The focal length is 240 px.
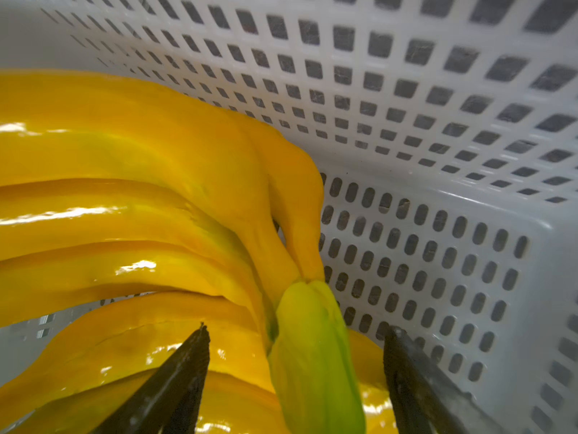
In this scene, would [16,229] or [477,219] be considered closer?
[16,229]

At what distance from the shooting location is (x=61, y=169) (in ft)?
0.28

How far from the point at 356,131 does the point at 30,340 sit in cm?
23.2

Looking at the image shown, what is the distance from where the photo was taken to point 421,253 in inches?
4.94

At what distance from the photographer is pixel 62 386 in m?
0.10

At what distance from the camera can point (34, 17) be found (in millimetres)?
118

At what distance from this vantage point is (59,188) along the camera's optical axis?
9.3cm

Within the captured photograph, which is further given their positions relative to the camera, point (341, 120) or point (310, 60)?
point (341, 120)

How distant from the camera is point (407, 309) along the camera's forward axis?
0.13 m

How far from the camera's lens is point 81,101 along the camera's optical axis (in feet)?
0.25

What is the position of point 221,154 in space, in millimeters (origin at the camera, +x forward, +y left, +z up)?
(80, 22, 20)

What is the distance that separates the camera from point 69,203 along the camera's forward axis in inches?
3.65

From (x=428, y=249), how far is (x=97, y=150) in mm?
147

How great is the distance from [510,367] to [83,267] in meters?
0.20

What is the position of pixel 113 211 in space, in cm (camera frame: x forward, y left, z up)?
(9.4, 6.6, 0.2)

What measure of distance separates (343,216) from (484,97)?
0.08 metres

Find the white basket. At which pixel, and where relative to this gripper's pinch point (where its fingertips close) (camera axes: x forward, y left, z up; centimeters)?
(477, 113), offset (-2.2, -5.7, 7.8)
